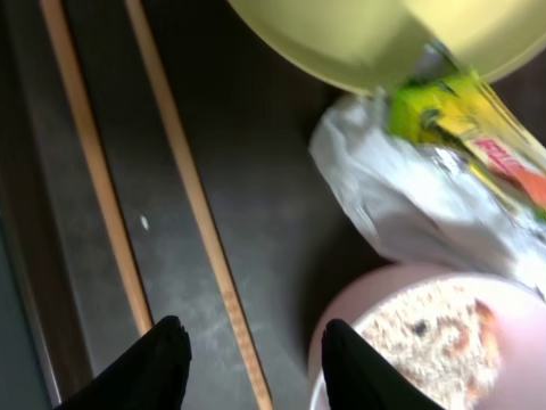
What is the direct line distance between the surface at <292, 218> and the surface at <181, 46>, in inches? A rough figure will do. 4
Can you tell if the surface at <298, 208> is more than 20 in away from the camera? No
Camera distance of the surface at <181, 46>, in inches? A rough figure will do. 6
